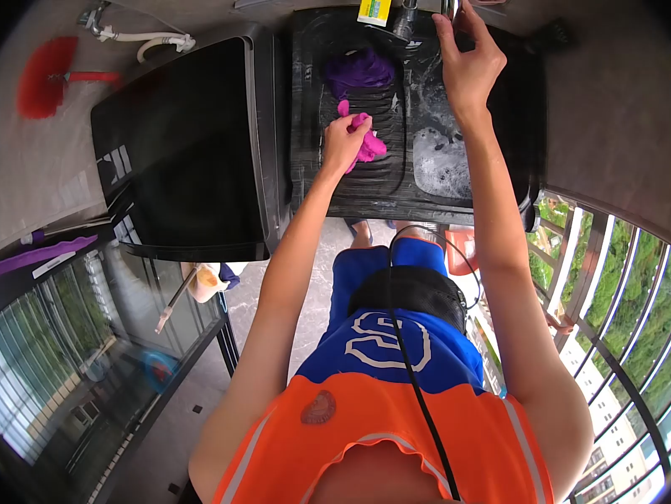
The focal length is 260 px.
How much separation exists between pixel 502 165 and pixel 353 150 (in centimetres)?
23.5

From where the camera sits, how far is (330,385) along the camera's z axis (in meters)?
0.24

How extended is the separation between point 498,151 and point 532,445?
12.63 inches

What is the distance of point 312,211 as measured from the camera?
0.40 meters

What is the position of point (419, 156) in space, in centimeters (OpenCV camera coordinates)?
(23.3, -26.7, 65.7)

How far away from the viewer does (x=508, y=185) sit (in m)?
0.27

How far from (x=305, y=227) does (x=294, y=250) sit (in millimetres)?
40

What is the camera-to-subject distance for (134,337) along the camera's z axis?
2000mm

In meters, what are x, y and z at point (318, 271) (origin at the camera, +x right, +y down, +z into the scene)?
(-0.106, 0.120, 1.583)

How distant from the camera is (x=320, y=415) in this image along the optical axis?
0.21m

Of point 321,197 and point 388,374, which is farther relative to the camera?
point 321,197

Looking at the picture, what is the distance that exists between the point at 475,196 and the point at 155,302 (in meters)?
2.55

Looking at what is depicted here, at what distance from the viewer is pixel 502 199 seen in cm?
27.5

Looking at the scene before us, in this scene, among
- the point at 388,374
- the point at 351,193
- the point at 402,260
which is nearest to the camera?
the point at 388,374

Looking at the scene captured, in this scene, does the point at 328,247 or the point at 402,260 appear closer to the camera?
the point at 402,260

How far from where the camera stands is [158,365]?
2045 mm

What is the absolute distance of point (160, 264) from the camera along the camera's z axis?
175.9cm

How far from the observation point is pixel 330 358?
292mm

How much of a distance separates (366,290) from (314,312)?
120.9cm

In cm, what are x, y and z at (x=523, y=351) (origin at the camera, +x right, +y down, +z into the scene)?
(20.5, 10.7, 21.1)

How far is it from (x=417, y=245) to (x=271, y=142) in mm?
492

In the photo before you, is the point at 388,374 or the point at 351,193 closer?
the point at 388,374

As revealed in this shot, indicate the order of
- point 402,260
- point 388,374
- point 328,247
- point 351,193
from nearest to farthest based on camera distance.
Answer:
point 388,374
point 351,193
point 402,260
point 328,247
